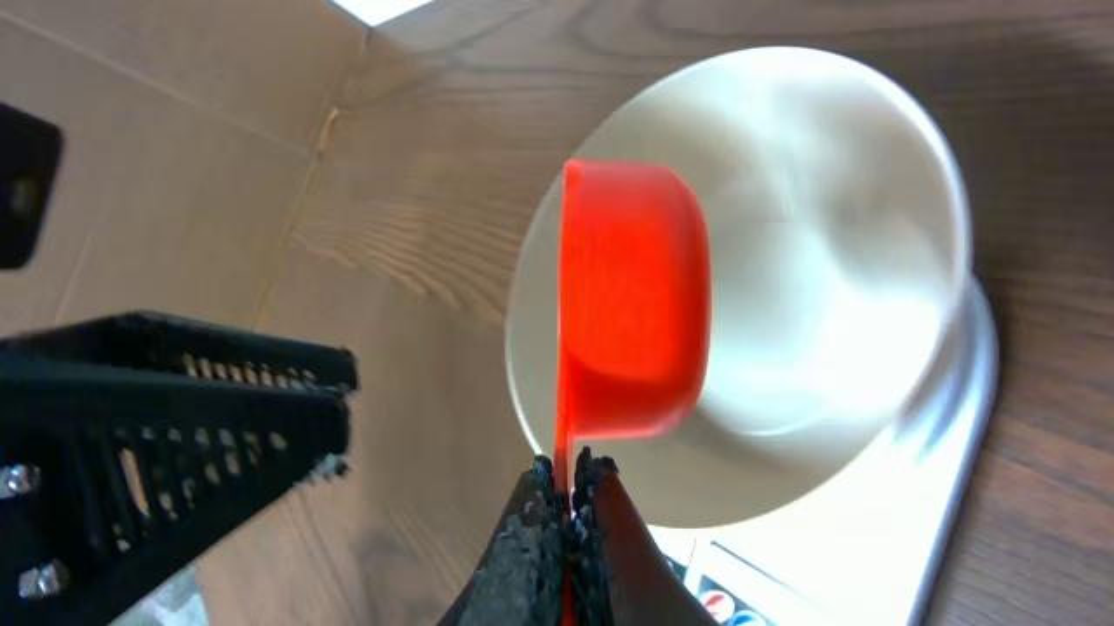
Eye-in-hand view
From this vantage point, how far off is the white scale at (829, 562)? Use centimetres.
20.5 cm
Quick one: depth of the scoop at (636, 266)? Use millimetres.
99 mm
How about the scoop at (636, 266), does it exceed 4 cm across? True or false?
false
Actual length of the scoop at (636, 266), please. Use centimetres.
5.2 cm
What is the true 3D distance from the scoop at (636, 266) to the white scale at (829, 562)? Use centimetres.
16.9 cm
